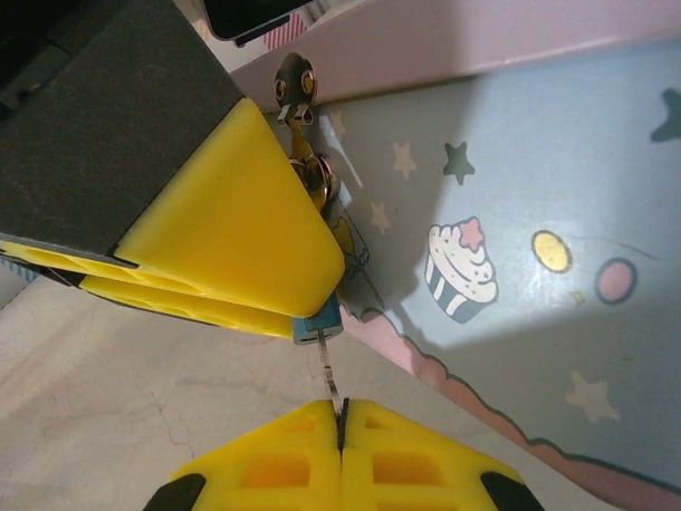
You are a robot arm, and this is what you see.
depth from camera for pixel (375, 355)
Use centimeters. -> 21 cm
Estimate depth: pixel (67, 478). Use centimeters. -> 26 cm
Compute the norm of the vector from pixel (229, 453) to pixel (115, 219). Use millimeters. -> 41 mm
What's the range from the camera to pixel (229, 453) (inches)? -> 3 in
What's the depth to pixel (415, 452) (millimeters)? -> 71 mm
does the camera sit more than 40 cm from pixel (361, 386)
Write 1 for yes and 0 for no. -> 0
